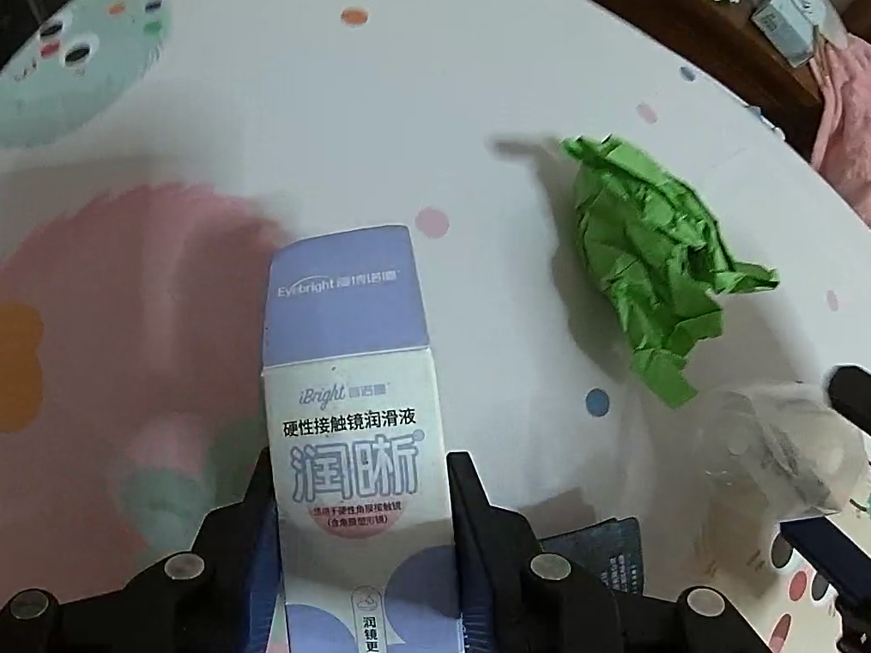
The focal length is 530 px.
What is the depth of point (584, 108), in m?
0.245
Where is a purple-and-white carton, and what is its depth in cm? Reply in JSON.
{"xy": [354, 438], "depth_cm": 10.7}
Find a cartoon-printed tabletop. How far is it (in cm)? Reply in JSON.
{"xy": [256, 35], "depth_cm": 24.3}
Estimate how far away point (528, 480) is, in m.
0.193
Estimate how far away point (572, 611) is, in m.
0.066
